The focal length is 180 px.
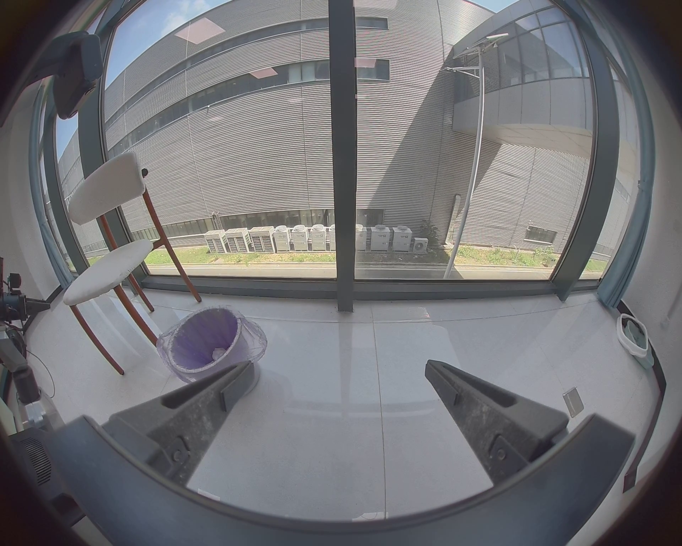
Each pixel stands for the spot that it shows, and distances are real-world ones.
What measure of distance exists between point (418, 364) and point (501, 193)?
2.663ft

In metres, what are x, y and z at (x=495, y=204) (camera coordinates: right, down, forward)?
(0.704, -0.314, 0.650)

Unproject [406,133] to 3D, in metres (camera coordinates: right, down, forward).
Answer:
(0.236, -0.499, 0.533)

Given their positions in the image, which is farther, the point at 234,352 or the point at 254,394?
the point at 254,394

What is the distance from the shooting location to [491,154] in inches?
20.83

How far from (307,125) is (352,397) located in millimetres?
916

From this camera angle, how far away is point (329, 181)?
65.5 cm

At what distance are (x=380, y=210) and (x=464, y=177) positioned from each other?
37.9cm

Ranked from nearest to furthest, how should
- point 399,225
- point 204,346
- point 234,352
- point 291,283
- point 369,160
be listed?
point 234,352
point 204,346
point 369,160
point 399,225
point 291,283

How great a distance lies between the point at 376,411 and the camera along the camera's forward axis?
466mm

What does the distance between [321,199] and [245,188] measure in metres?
0.331

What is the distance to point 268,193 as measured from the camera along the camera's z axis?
2.281 feet

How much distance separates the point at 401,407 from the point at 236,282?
0.938m

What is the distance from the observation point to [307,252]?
847mm

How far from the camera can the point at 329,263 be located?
86.7 centimetres

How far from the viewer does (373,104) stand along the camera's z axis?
1.595 ft

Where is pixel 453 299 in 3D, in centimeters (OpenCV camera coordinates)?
(57.1, 12.6, 83.8)

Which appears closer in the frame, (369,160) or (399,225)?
(369,160)

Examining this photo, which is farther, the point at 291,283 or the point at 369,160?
the point at 291,283

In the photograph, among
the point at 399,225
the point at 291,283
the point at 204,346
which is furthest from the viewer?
the point at 291,283

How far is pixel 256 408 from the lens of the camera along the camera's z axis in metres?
0.466

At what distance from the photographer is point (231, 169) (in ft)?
2.073

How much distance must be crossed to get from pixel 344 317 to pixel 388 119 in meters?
0.782
